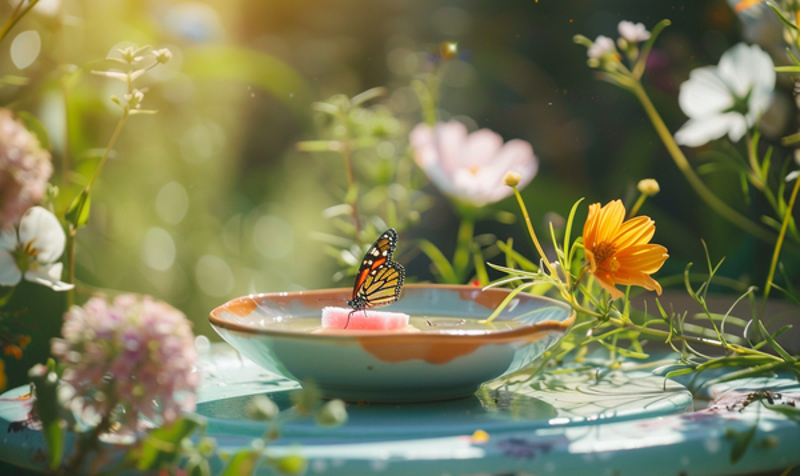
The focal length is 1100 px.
greater longest dimension the pink sponge in water located at [363, 320] vs the shallow ceramic bowl located at [390, 351]: The shallow ceramic bowl
the pink hydrangea blossom located at [130, 358] width (real): 0.078 m
range to the pink sponge in water located at [363, 320]: 0.783 m
